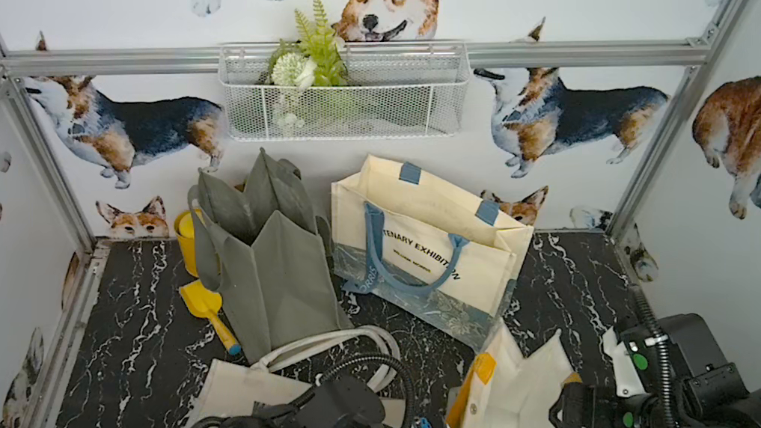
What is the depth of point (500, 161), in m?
1.15
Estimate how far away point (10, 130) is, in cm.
100.0
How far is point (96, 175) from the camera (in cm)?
113.7
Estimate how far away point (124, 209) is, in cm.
122.1
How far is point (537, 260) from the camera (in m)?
1.20
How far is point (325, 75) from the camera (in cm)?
84.8
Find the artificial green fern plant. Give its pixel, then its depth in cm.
(314, 59), 83.4 cm
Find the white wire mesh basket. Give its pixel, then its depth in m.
(390, 89), 0.860 m
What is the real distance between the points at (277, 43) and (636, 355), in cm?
69.7
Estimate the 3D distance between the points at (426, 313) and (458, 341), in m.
0.08
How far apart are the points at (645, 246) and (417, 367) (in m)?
0.59
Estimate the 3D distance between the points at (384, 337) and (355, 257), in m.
0.17
